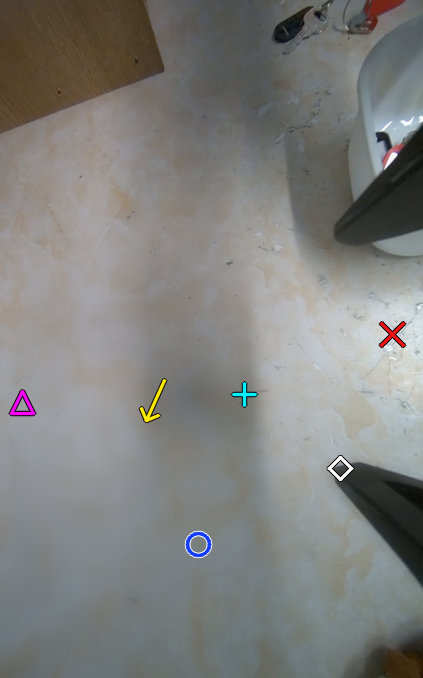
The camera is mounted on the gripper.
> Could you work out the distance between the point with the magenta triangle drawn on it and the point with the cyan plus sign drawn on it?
About 23cm.
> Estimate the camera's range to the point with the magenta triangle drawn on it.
The depth is 26cm.
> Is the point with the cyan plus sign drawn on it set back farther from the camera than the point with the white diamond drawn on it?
Yes
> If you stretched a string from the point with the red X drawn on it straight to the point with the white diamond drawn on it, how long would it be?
Around 16cm.
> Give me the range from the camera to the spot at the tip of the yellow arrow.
23cm from the camera.
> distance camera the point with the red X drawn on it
20cm, roughly.
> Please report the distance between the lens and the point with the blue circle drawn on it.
I'd say 21cm.
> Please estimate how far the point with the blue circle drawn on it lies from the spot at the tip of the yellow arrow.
About 12cm.
